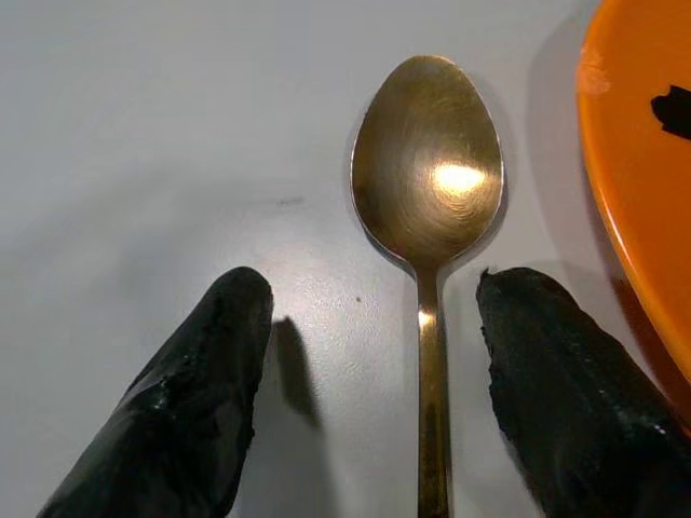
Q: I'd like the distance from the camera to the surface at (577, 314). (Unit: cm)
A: 7.3 centimeters
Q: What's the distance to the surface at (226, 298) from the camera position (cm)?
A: 8.4 centimeters
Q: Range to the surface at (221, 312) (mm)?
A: 80 millimeters
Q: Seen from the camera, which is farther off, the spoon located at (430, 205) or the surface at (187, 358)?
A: the spoon located at (430, 205)
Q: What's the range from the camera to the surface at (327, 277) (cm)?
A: 11.8 centimeters
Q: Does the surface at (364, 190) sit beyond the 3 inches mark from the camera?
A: yes
